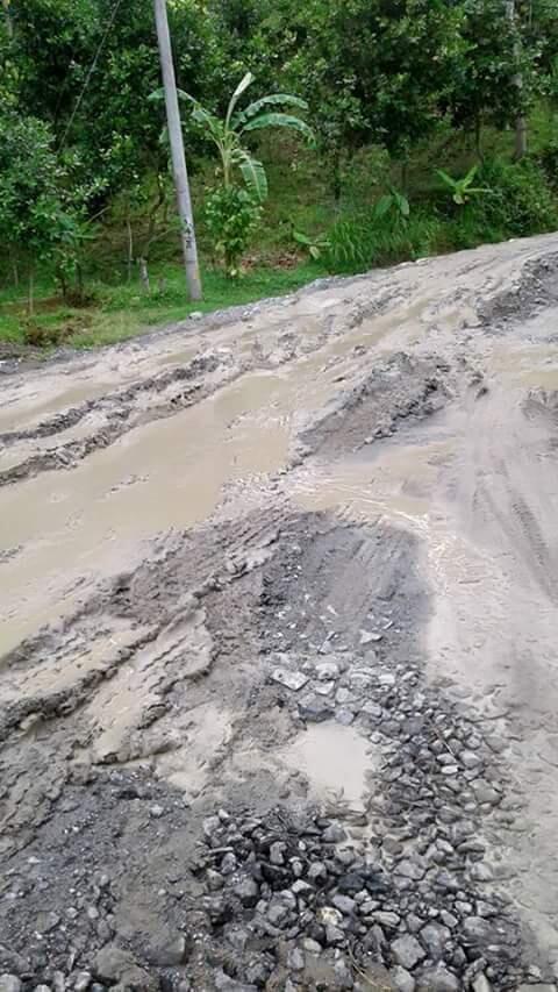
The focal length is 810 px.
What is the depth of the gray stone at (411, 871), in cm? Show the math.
Edges: (396, 865), (424, 876)
Physical size ≈ 10.8 cm
Apparent size = √((424 − 396)² + (876 − 865)²) = 30 px
Depth = focal length × physical size ÷ apparent size = 810 × 10.8 ÷ 30 = 291.6 cm
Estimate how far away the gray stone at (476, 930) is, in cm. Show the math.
Edges: (461, 931), (492, 931)
Physical size ≈ 10.2 cm
Apparent size = 492 − 461 = 31 px
Depth = focal length × physical size ÷ apparent size = 810 × 10.2 ÷ 31 = 266.5 cm
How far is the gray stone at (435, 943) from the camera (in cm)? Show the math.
Edges: (434, 921), (434, 959)
Physical size ≈ 12.7 cm
Apparent size = 959 − 921 = 38 px
Depth = focal length × physical size ÷ apparent size = 810 × 12.7 ÷ 38 = 270.7 cm
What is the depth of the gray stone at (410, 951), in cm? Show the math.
Edges: (394, 939), (418, 964)
Physical size ≈ 11.3 cm
Apparent size = √((418 − 394)² + (964 − 939)²) = 35 px
Depth = focal length × physical size ÷ apparent size = 810 × 11.3 ÷ 35 = 261.5 cm
